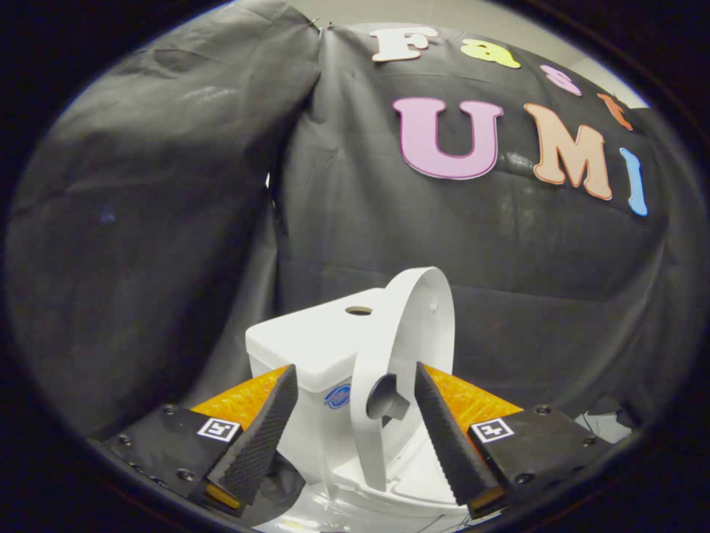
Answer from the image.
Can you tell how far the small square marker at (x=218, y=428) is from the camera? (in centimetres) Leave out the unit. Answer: 5.9
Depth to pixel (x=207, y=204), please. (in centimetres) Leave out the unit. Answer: 39.7
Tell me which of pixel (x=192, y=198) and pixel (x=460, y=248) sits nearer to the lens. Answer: pixel (x=192, y=198)
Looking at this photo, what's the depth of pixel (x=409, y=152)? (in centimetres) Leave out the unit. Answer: 59.3
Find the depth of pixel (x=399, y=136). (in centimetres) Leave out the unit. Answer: 59.2
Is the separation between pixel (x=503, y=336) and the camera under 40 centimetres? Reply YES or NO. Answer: NO
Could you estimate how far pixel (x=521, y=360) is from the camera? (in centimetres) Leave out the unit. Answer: 57.6
